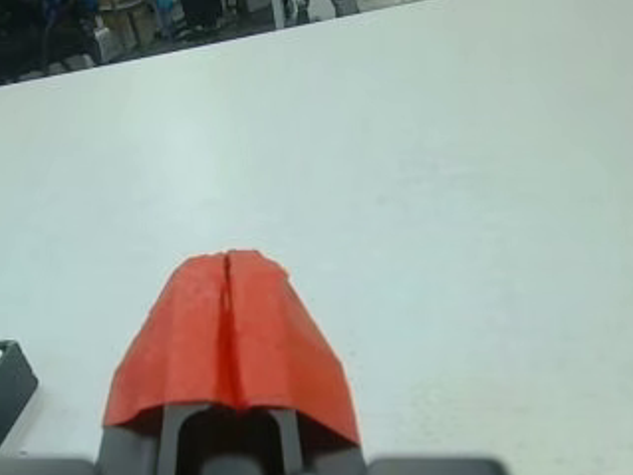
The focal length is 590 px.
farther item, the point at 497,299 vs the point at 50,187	point at 50,187
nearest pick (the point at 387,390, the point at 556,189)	point at 387,390
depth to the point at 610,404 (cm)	16.2
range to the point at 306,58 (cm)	54.6
